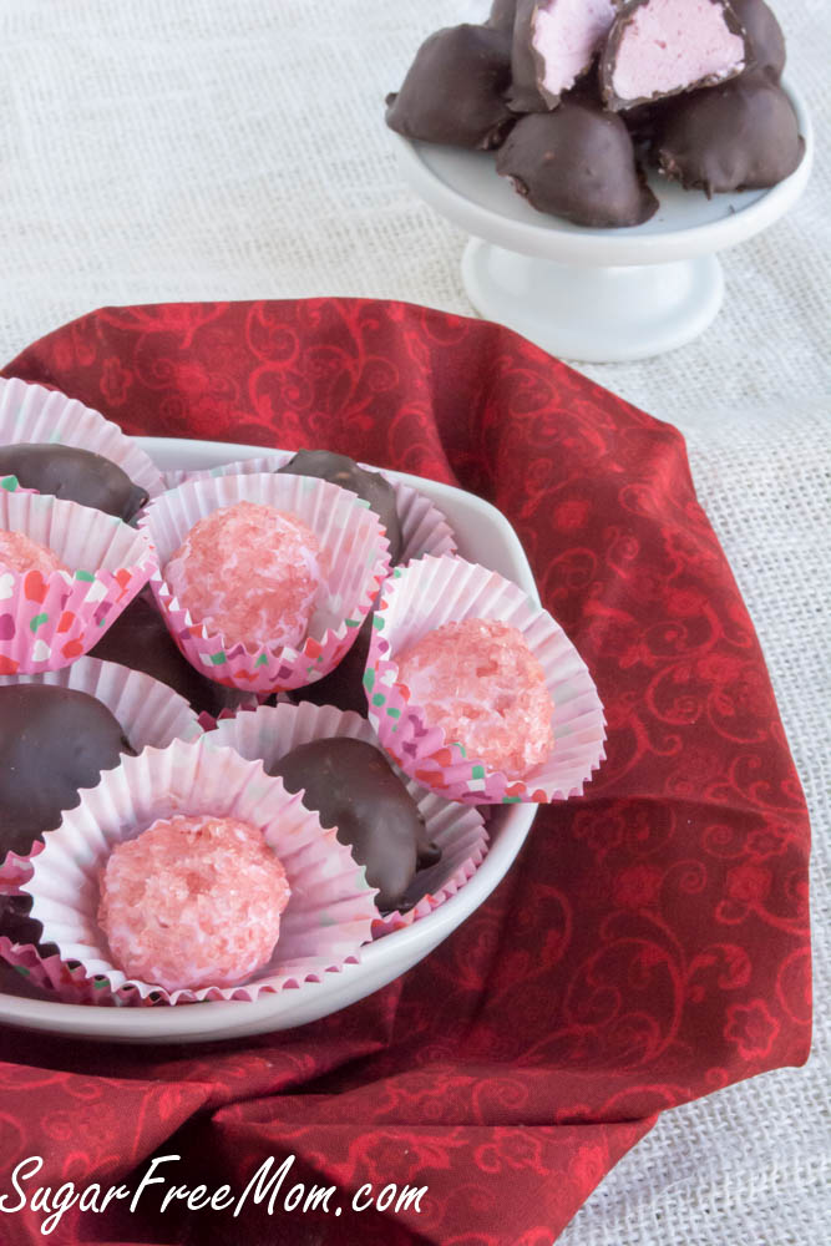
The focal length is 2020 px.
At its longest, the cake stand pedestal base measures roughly 81 millimeters.
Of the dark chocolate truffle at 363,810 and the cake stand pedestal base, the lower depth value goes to the dark chocolate truffle.
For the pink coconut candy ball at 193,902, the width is 33 millimeters.
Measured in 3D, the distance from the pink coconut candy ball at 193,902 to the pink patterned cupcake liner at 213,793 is 30 millimeters.
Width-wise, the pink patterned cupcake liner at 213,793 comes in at 67 millimeters.
